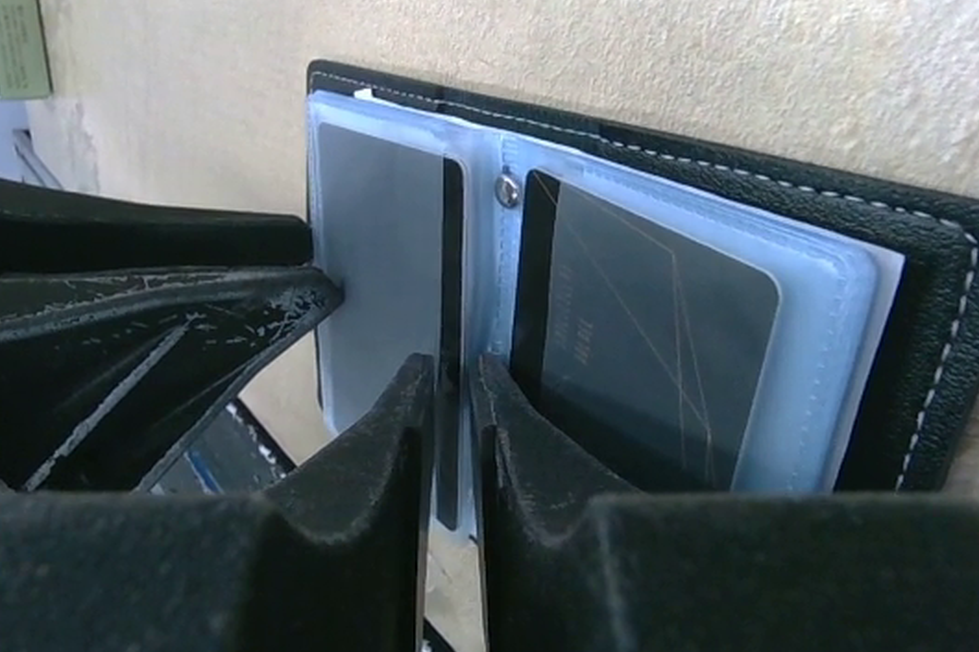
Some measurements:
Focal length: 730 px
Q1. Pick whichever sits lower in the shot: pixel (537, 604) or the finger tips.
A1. pixel (537, 604)

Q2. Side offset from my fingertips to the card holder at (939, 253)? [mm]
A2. right 55mm

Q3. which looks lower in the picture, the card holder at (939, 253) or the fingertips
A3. the fingertips

